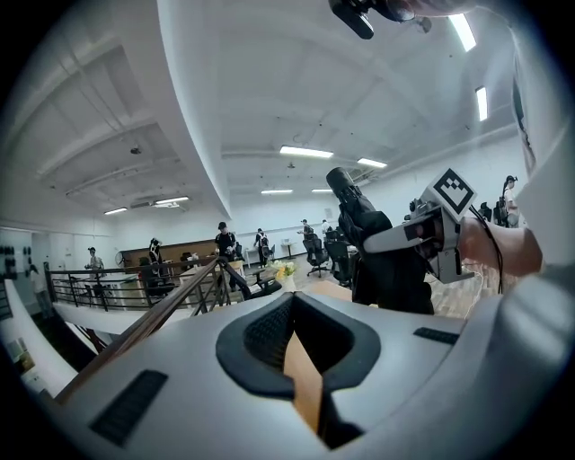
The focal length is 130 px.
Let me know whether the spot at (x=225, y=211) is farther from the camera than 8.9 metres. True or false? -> False
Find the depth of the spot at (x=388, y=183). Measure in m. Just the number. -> 4.41
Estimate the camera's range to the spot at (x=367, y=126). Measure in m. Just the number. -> 2.53
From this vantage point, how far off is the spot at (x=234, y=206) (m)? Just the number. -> 5.16
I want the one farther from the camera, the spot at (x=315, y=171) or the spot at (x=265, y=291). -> spot at (x=315, y=171)
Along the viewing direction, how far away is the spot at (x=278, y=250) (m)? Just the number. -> 5.62
